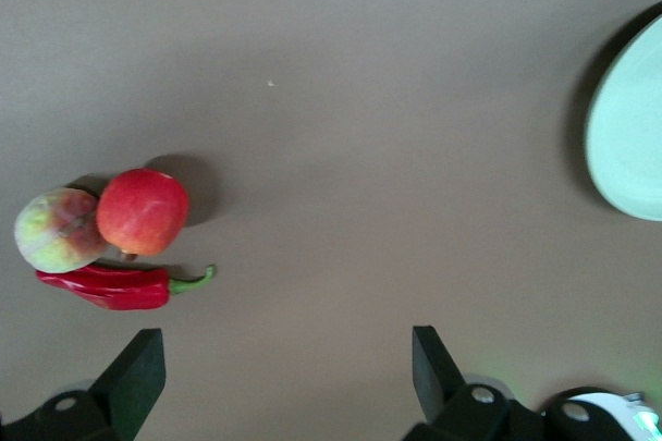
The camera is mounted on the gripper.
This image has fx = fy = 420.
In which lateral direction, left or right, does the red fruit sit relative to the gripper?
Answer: Left
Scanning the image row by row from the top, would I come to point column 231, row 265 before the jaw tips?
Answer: Yes
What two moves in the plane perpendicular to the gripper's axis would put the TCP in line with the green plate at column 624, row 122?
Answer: Right: 31.1 cm, up: 8.8 cm
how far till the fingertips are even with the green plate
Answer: 24.8 cm
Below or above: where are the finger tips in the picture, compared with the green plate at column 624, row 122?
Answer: Below
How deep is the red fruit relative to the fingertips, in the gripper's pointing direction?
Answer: 19.9 cm
